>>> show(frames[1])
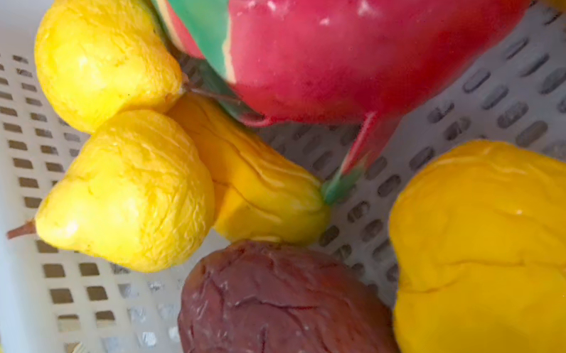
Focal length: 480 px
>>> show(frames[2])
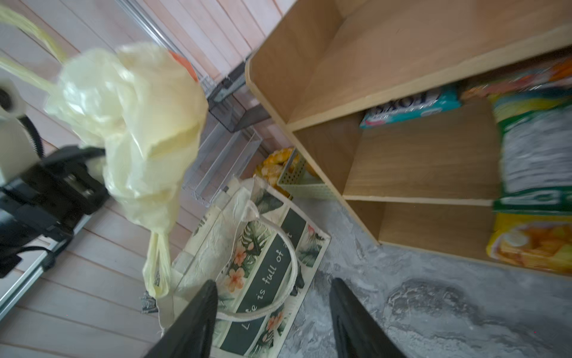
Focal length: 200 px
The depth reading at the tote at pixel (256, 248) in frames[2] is 15.7 inches.
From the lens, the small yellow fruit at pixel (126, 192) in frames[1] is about 5.8 inches away.
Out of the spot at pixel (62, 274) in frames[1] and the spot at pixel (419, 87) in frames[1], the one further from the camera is the spot at pixel (62, 274) in frames[1].
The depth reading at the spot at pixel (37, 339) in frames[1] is 5.5 inches.
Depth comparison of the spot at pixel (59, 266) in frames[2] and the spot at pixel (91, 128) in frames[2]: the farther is the spot at pixel (59, 266) in frames[2].
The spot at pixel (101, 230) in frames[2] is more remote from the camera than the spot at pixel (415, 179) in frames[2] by 13.7 inches.
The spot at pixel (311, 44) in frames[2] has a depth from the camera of 11.7 inches.
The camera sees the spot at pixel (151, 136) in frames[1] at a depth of 6.2 inches.
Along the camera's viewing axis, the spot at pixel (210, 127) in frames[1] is 6.9 inches out.
